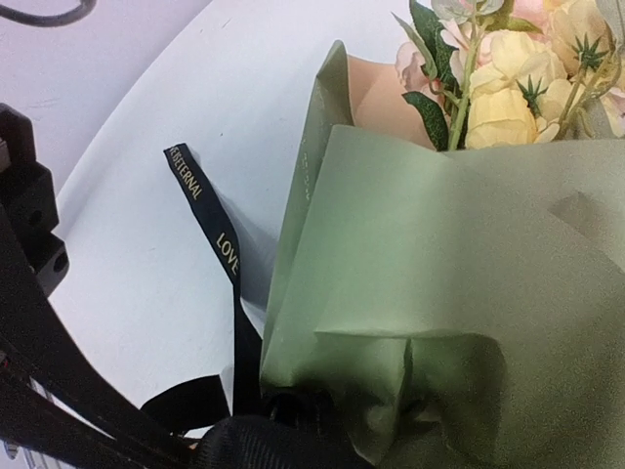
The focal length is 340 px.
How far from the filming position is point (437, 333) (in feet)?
0.23

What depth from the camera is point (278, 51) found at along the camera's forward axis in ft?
1.05

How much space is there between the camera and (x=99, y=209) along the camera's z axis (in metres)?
0.36

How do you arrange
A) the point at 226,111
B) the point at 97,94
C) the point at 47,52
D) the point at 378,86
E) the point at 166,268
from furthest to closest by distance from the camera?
the point at 97,94 > the point at 47,52 > the point at 226,111 > the point at 166,268 > the point at 378,86

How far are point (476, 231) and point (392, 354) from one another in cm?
3.6

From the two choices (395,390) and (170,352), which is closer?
(395,390)

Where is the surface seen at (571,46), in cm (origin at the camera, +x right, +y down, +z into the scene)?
(13.8, -9.7, 11.6)

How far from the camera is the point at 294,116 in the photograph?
0.852 feet

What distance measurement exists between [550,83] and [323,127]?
0.12 meters

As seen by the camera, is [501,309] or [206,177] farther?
[206,177]

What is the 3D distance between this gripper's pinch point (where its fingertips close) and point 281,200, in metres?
0.15

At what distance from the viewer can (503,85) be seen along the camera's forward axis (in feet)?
0.43

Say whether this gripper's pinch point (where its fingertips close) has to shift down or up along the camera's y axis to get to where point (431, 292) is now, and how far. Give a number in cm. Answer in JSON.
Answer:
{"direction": "up", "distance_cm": 3.8}

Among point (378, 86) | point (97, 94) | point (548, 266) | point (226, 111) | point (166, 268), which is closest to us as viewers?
point (548, 266)

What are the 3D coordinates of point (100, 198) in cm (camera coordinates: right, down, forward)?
(-25.7, -4.5, 36.7)

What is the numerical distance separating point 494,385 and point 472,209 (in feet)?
0.14

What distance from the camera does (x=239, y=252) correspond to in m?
0.22

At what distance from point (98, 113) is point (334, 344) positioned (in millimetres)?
610

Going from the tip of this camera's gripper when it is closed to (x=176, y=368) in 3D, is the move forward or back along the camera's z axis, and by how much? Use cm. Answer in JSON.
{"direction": "forward", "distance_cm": 11.3}

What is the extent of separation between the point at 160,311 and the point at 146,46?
52.5cm

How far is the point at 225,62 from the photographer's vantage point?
36.5 cm

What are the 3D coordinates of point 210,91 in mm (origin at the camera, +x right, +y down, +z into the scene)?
(-106, -161, 344)

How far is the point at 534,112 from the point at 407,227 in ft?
0.37

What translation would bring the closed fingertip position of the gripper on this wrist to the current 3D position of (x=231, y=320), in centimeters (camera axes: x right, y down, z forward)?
(-4.8, 0.3, 10.9)

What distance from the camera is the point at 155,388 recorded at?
0.21 m

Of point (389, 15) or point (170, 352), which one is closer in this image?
point (170, 352)

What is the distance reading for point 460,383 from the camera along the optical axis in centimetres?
7.0
